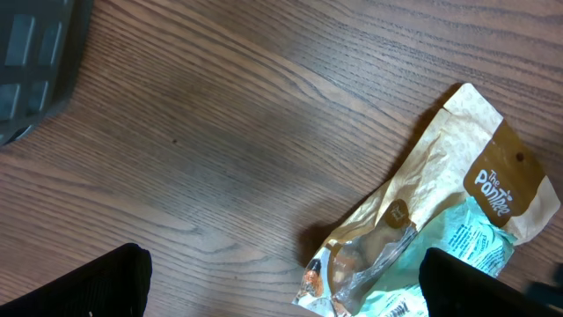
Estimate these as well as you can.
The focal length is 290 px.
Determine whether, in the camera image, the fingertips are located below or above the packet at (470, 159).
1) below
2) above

1

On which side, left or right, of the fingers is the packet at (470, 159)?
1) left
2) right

2

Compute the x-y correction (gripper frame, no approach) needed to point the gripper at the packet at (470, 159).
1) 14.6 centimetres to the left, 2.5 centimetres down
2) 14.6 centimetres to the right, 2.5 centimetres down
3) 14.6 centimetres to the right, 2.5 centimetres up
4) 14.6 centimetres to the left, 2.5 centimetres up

2

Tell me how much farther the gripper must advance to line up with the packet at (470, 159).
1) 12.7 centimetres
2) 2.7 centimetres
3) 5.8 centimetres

1

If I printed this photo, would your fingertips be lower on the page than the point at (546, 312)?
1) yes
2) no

2

